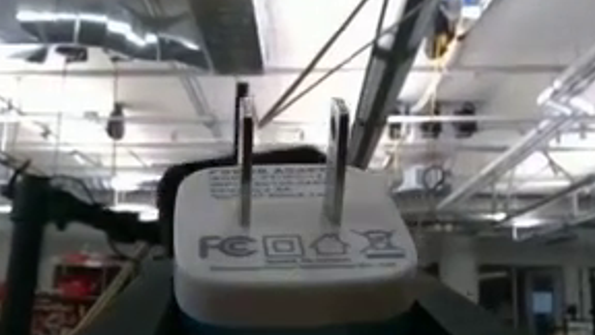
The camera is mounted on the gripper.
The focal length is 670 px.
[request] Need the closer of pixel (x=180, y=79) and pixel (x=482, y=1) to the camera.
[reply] pixel (x=482, y=1)
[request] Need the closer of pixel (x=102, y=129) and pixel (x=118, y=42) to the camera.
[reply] pixel (x=118, y=42)
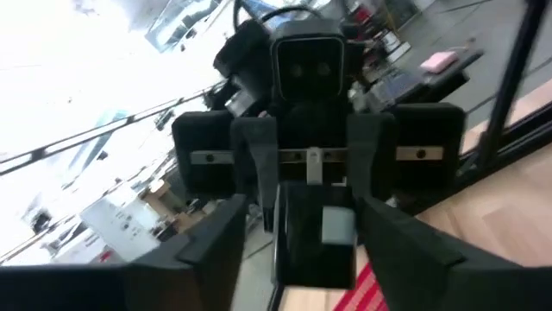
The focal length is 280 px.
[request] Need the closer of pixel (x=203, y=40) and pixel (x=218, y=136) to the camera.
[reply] pixel (x=218, y=136)
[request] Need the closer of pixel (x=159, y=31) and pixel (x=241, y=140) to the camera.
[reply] pixel (x=241, y=140)
